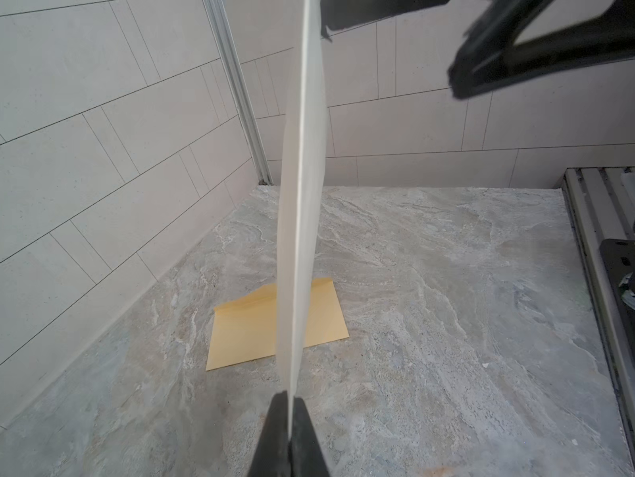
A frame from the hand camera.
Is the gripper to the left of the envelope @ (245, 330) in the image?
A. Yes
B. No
B
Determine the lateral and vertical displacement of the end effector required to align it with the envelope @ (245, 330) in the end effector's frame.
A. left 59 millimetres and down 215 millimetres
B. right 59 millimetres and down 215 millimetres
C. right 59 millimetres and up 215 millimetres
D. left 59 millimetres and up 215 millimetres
A
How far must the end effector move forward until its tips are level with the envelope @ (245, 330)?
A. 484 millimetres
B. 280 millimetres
B
